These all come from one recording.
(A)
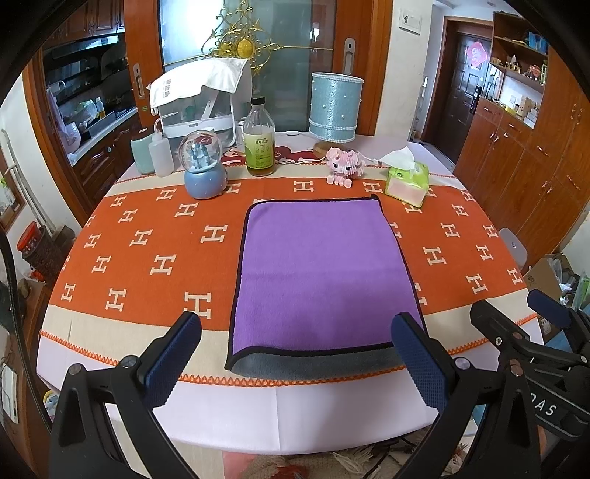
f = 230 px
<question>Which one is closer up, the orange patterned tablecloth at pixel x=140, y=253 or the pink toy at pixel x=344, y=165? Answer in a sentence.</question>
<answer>Of the orange patterned tablecloth at pixel x=140, y=253 and the pink toy at pixel x=344, y=165, the one in front from the camera's view is the orange patterned tablecloth.</answer>
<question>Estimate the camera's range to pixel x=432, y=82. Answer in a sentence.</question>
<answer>From the viewpoint of this photo, pixel x=432, y=82 is 2029 mm away.</answer>
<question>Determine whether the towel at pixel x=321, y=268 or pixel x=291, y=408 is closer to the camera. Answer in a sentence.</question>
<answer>Weighing the towel at pixel x=321, y=268 against pixel x=291, y=408 for camera distance, the nearer is pixel x=291, y=408.</answer>
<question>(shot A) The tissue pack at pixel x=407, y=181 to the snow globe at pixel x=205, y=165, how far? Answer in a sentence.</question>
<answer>The straight-line distance between the tissue pack at pixel x=407, y=181 and the snow globe at pixel x=205, y=165 is 453 mm.</answer>
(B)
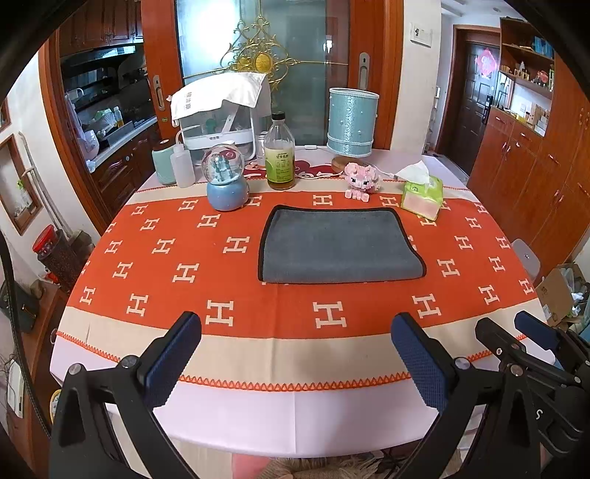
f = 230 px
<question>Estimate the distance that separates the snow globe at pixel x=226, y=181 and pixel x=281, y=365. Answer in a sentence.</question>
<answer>From the snow globe at pixel x=226, y=181 to pixel x=281, y=365 it is 387 mm.</answer>
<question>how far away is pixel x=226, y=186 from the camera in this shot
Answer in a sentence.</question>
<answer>Along the camera's viewing axis, pixel x=226, y=186 is 472 mm out.</answer>
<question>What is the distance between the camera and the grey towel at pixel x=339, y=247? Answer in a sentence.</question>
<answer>The grey towel at pixel x=339, y=247 lies at roughly 414 mm from the camera.</answer>
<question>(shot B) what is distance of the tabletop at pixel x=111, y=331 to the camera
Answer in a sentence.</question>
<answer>The tabletop at pixel x=111, y=331 has a depth from the camera of 298 mm.</answer>
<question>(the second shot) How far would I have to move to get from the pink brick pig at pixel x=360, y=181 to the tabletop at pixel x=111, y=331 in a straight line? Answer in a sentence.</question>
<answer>Going straight from the pink brick pig at pixel x=360, y=181 to the tabletop at pixel x=111, y=331 covers 625 mm.</answer>
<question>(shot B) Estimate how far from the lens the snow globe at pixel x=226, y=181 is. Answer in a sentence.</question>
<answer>The distance from the camera to the snow globe at pixel x=226, y=181 comes out to 473 mm.</answer>
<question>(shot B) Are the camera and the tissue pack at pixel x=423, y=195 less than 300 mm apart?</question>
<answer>No</answer>
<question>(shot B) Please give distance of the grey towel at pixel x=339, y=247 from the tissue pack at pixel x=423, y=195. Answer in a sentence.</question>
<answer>As the crow flies, the grey towel at pixel x=339, y=247 to the tissue pack at pixel x=423, y=195 is 257 mm.</answer>
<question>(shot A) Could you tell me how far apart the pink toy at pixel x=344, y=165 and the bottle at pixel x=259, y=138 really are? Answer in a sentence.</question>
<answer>The vector from the pink toy at pixel x=344, y=165 to the bottle at pixel x=259, y=138 has a length of 203 mm.</answer>
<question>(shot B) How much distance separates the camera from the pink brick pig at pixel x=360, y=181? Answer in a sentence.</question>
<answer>The photo places the pink brick pig at pixel x=360, y=181 at a depth of 509 mm.</answer>
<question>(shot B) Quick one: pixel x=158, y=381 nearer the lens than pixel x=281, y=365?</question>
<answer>Yes</answer>
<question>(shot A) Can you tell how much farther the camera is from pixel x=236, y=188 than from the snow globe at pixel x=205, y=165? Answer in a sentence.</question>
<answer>The depth gap between the snow globe at pixel x=205, y=165 and the farther pixel x=236, y=188 is 71 mm.</answer>
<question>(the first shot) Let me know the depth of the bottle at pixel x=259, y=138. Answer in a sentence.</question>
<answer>The distance between the lens and the bottle at pixel x=259, y=138 is 459 mm.</answer>
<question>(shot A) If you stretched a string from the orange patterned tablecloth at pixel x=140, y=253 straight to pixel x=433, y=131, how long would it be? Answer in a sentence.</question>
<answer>Measured in 3D, the distance from the orange patterned tablecloth at pixel x=140, y=253 to pixel x=433, y=131 is 3708 mm.</answer>
